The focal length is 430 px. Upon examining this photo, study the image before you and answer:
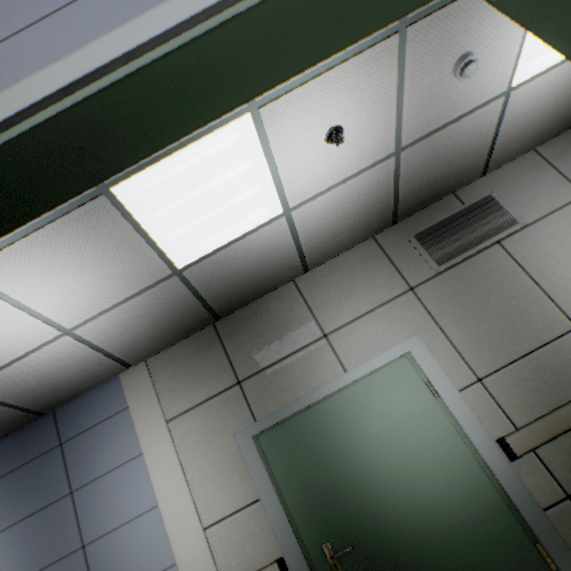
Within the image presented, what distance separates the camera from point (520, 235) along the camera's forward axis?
405 cm

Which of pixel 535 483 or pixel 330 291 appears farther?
pixel 330 291

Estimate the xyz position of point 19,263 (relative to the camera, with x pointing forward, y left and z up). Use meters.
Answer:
(2.67, 1.67, 0.13)

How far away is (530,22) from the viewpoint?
1011mm

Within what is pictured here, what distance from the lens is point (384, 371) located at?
3.70m

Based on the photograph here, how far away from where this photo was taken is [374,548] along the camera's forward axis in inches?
121

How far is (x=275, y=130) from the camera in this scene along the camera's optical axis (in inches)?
110

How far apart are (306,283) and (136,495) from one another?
2.51m

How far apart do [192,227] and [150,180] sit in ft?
1.76

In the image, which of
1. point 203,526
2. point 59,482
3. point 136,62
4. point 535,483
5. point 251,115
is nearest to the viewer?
point 136,62

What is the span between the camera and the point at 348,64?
8.82 ft

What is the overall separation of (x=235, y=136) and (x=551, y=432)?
3123 millimetres

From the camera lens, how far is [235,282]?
12.7 ft

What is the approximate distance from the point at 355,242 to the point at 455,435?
6.52 feet

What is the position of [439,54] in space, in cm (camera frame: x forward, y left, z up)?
(295, -100, 150)

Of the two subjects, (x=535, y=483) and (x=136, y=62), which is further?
(x=535, y=483)

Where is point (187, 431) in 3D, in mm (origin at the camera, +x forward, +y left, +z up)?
(3812, 905, -1353)

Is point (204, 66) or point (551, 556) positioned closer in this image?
point (204, 66)

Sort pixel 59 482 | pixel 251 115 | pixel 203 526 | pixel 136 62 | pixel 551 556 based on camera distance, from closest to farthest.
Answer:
pixel 136 62 → pixel 251 115 → pixel 551 556 → pixel 203 526 → pixel 59 482

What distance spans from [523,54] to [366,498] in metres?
3.55

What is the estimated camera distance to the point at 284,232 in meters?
3.66

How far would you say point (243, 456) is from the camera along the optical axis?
3582mm

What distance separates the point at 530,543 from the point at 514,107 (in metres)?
3.43
